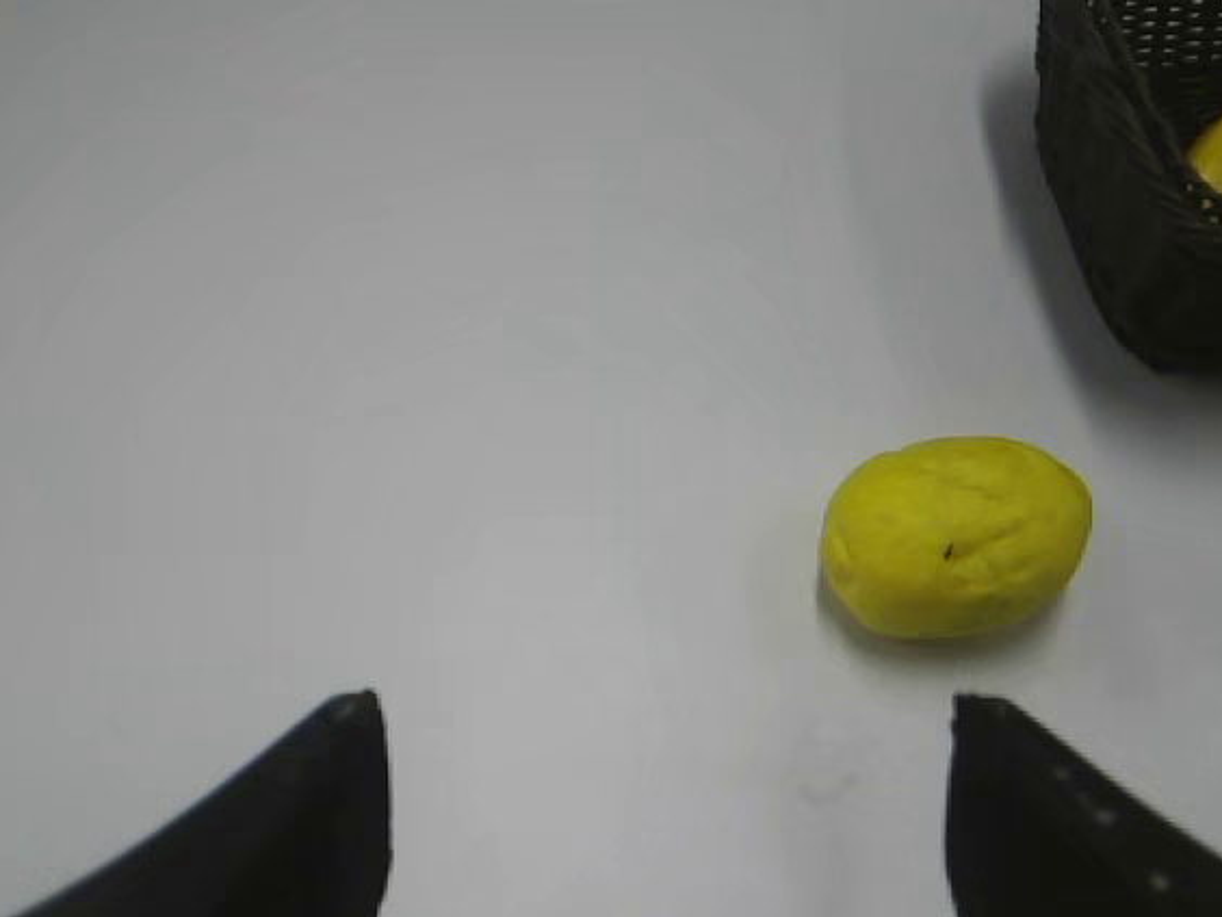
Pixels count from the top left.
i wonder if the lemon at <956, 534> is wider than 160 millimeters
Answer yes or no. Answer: no
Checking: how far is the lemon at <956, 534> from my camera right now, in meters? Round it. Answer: Maybe 0.31 meters.
